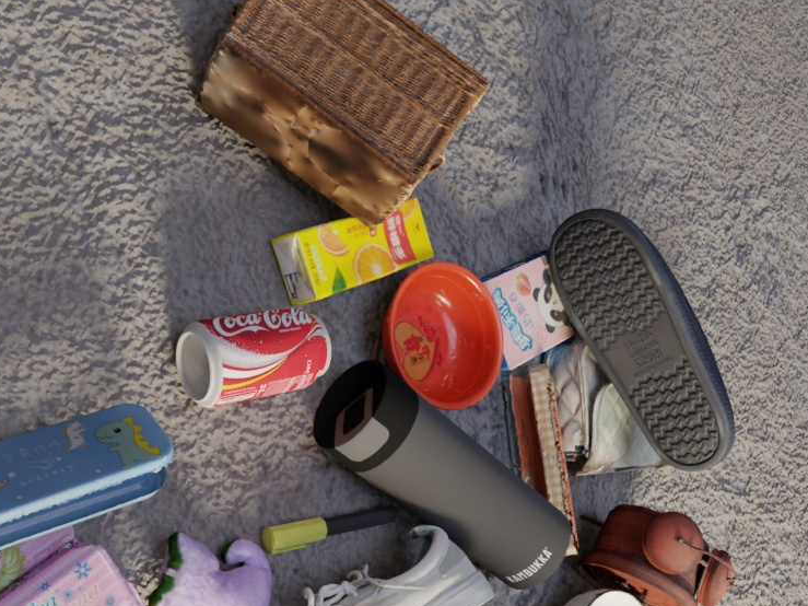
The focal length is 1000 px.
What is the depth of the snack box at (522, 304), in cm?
98.2
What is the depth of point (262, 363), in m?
0.725
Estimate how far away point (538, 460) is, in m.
0.934
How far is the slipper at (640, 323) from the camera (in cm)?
94.7
